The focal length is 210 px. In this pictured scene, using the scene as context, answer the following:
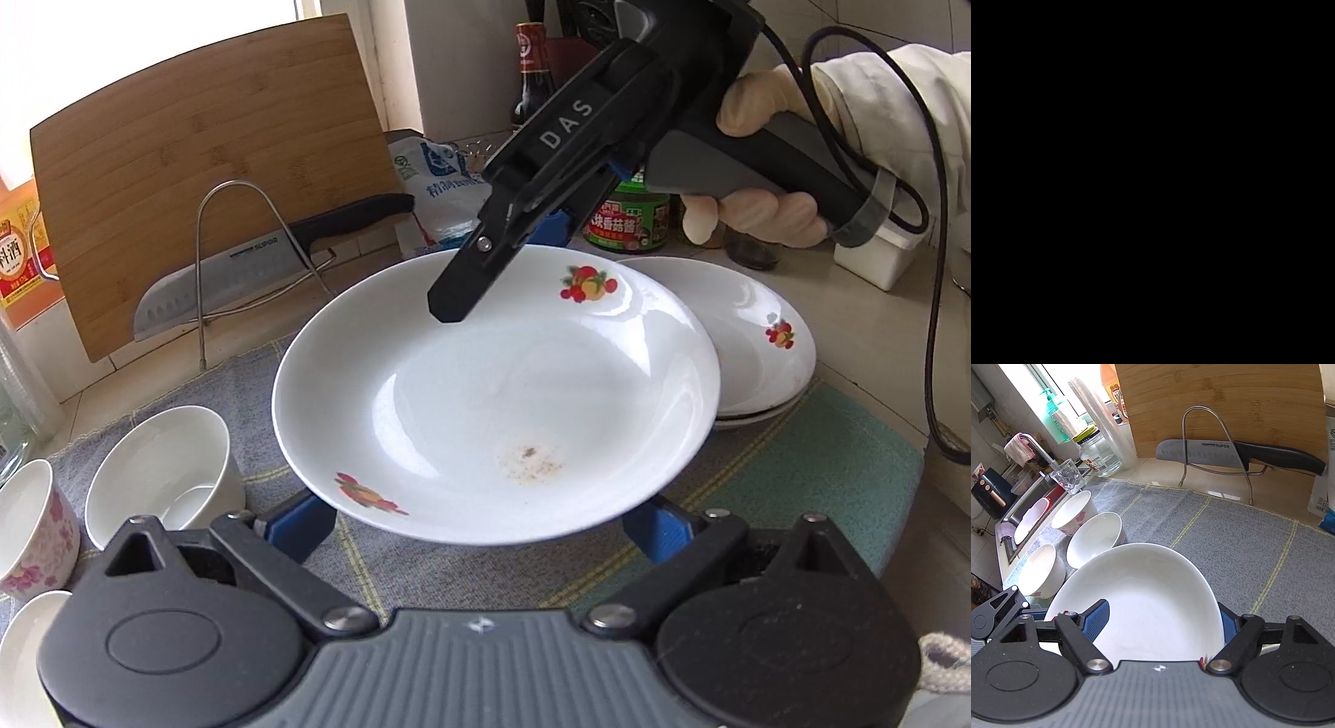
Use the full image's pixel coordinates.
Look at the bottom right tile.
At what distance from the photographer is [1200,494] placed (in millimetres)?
346

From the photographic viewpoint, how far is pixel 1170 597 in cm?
15.7

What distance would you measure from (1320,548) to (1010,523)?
128.5 cm

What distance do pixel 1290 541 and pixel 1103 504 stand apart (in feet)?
1.28

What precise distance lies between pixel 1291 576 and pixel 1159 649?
0.558ft

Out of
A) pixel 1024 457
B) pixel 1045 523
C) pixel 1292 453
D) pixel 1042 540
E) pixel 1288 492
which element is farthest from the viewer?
pixel 1024 457

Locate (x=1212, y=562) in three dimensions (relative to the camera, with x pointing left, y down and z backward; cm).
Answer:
(-7.6, 2.1, -26.0)

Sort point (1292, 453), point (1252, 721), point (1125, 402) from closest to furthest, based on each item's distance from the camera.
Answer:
1. point (1252, 721)
2. point (1292, 453)
3. point (1125, 402)

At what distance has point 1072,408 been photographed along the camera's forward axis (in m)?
0.69

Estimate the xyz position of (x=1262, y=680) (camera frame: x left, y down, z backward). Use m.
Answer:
(-0.031, 0.038, -0.044)

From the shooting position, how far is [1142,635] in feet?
0.49

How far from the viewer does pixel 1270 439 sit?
22.2 centimetres

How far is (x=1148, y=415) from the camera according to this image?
1.101 ft

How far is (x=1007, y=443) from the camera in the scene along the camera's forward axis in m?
1.22

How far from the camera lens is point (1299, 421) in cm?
17.7

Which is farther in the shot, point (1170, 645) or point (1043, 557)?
point (1043, 557)

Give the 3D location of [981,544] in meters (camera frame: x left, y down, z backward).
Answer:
(1.660, -0.033, -1.508)

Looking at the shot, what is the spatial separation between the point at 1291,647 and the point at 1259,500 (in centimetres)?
27.7

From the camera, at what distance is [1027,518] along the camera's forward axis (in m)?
0.76

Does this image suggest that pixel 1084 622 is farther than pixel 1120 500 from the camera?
No

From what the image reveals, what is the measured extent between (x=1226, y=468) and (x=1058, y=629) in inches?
14.90

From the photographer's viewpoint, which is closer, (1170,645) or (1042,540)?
(1170,645)

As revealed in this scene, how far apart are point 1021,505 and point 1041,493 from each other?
14.4 centimetres
